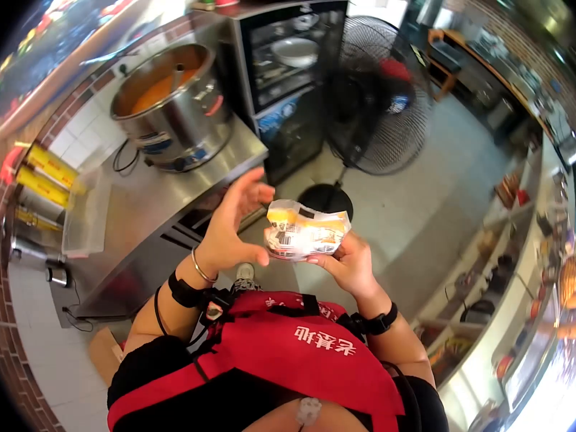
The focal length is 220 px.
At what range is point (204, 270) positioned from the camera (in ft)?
0.943

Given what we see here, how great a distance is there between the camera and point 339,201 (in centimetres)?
148.5

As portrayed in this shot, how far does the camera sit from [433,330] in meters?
0.931

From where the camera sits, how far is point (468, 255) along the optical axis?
1305mm

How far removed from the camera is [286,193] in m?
1.566

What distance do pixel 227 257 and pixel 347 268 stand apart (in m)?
0.173

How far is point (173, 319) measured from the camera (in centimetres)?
27.8

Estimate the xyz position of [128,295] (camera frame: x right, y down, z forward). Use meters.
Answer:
(-1.196, 0.572, 1.251)

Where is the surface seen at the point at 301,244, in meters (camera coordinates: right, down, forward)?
(0.017, 0.035, 0.270)

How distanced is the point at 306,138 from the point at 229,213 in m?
1.368

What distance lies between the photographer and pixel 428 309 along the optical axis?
121.4 cm

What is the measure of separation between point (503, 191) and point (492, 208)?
0.337 m

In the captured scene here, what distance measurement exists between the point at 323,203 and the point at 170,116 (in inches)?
43.55

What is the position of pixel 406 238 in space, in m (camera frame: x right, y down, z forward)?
(0.926, 0.174, 1.551)

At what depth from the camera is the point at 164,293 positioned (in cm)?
28.5

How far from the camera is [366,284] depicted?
321mm

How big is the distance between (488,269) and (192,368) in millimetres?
1550
